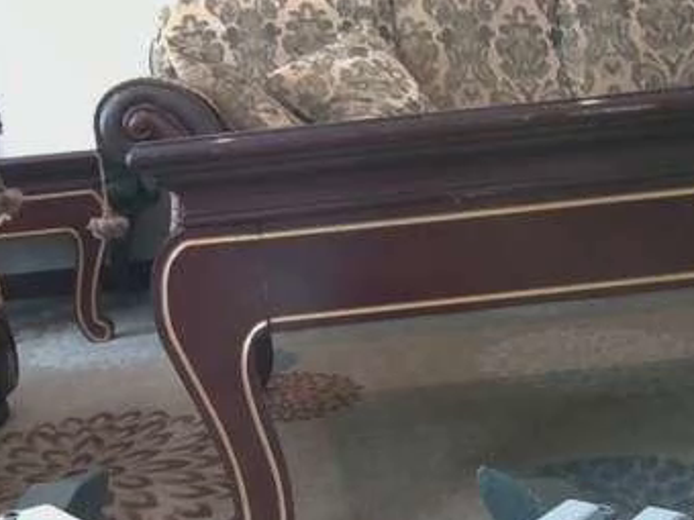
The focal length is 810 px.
Check whether the distance from the camera to the point at [162, 52] exceeds 600 centimetres. Answer yes or no. no
Who's farther from the camera here, the point at [627, 392] or the point at [72, 43]? the point at [72, 43]
Which is closer: the point at [274, 257], the point at [482, 94]? the point at [274, 257]
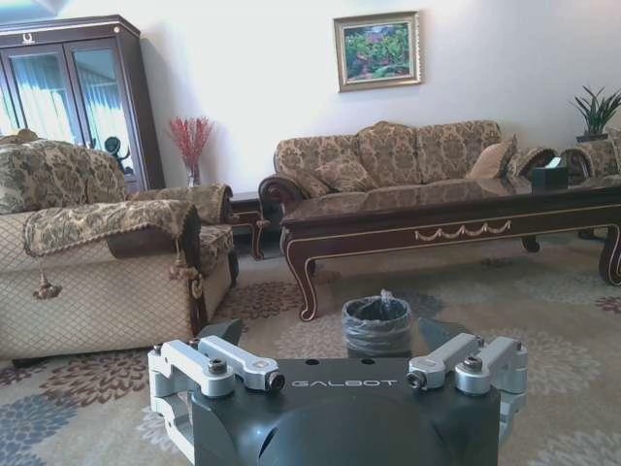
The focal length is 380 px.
Check whether the distance from the camera to the point at [139, 386] exceeds 90 centimetres. Answer yes or no. yes
Who's farther from the camera here, the point at [61, 449] or the point at [347, 179]? the point at [347, 179]
Which is closer: the point at [576, 228], the point at [306, 98]? the point at [576, 228]
